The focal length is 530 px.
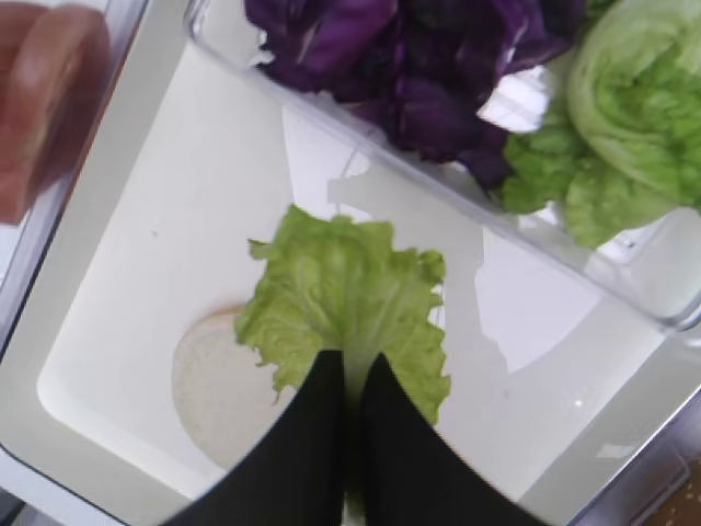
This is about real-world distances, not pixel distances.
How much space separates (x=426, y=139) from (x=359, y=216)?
5.1cm

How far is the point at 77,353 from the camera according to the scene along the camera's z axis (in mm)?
272

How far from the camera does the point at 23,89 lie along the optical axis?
176 millimetres

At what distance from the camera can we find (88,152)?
0.218m

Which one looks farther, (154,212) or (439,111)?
(154,212)

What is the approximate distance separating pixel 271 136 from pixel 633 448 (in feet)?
0.648

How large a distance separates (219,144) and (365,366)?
6.12 inches

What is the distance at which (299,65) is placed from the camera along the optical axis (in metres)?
0.176

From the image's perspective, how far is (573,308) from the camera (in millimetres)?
229

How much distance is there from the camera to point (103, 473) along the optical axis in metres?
0.276

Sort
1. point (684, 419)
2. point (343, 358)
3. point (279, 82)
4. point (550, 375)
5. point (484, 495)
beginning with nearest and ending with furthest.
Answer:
point (484, 495) → point (343, 358) → point (279, 82) → point (684, 419) → point (550, 375)

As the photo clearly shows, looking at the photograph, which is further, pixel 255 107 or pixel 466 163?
pixel 255 107

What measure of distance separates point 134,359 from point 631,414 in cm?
23.0

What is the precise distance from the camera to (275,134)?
0.228 m

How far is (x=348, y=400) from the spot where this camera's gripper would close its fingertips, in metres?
0.013

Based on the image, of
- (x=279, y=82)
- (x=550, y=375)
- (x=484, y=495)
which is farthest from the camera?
(x=550, y=375)

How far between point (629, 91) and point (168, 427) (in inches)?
10.00

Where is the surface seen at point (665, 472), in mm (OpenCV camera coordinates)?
(125, 91, 217)

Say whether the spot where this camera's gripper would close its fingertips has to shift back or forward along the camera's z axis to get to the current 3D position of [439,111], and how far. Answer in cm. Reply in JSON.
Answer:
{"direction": "forward", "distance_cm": 7.4}

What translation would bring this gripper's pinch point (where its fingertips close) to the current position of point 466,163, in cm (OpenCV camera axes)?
(4.2, -6.3, 7.8)

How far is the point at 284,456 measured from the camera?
0.251 ft

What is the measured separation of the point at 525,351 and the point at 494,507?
183 mm

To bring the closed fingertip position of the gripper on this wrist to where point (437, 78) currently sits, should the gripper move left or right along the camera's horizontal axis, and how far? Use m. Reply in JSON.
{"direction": "right", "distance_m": 0.030}

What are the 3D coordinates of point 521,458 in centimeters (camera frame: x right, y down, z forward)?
(7.8, 9.9, 25.0)

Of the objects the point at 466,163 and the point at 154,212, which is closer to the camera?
the point at 466,163

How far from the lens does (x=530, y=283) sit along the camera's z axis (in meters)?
0.228

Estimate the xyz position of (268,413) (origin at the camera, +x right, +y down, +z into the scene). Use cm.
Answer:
(-3.9, 7.7, 24.8)
